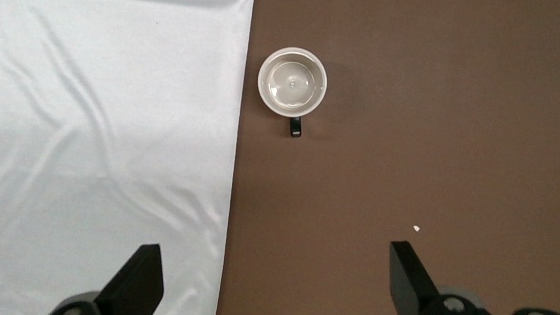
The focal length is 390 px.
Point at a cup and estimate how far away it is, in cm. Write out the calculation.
Pixel: (292, 76)
Edges: (270, 108), (321, 65)
Span in the image = sqrt((321 - 270)**2 + (108 - 65)**2) = 67 px
Physical span ~ 10.0 cm
Distance = focal length * physical span / span in the image = 390 * 10.0 / 67 = 58.2 cm
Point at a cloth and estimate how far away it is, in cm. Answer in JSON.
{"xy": [112, 68], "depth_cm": 60.7}
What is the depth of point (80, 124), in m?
0.607
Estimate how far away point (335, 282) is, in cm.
61.9
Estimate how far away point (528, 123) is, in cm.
62.3
